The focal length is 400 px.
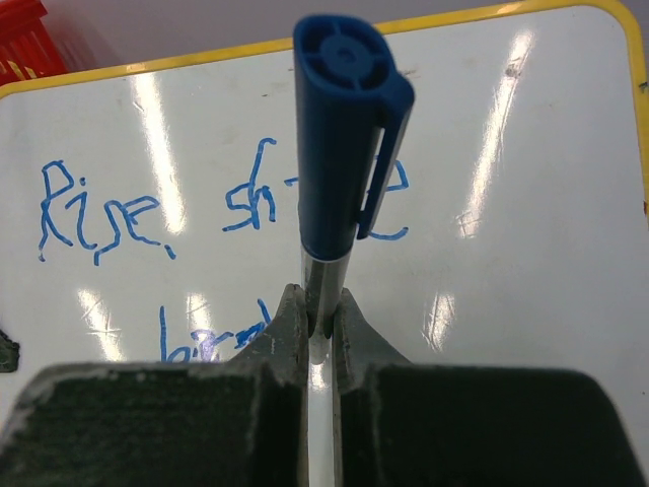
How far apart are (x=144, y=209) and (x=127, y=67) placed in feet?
0.265

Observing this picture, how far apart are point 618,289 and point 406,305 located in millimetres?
88

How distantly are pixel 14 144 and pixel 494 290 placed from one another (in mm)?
271

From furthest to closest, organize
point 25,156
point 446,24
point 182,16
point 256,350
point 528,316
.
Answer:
point 182,16
point 25,156
point 446,24
point 528,316
point 256,350

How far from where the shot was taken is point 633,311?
16.3cm

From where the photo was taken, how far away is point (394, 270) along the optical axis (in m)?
0.183

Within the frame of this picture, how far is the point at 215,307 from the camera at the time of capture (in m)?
0.199

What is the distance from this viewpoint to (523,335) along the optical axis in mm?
171

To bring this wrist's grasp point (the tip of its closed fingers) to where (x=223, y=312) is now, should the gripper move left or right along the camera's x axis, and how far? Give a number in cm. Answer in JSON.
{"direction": "left", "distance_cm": 5.1}

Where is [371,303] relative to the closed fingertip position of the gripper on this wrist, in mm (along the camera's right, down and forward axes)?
(22, 7, 35)

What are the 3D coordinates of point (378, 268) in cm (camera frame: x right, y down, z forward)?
(2.3, 1.0, 18.5)

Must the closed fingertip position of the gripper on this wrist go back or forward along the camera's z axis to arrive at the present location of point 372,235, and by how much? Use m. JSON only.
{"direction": "forward", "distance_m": 0.038}

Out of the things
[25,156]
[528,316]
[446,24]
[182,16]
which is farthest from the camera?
[182,16]

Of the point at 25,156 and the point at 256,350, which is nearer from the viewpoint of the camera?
the point at 256,350

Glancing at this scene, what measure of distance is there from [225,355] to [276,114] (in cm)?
12.4

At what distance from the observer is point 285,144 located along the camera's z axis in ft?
0.655

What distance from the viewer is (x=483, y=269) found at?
17.6cm

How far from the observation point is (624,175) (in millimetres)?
169

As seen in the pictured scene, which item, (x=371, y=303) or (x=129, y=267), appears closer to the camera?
(x=371, y=303)

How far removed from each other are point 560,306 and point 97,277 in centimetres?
22.8

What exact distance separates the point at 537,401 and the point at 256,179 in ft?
0.601

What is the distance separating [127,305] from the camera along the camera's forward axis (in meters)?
0.208

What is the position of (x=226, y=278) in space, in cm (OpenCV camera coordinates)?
(-5.1, 1.5, 19.9)

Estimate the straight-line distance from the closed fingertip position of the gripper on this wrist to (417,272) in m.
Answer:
0.054

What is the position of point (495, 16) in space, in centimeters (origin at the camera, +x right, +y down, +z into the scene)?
(8.0, -11.0, 18.7)

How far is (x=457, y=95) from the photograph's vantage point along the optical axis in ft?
0.610

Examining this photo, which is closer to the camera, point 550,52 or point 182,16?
point 550,52
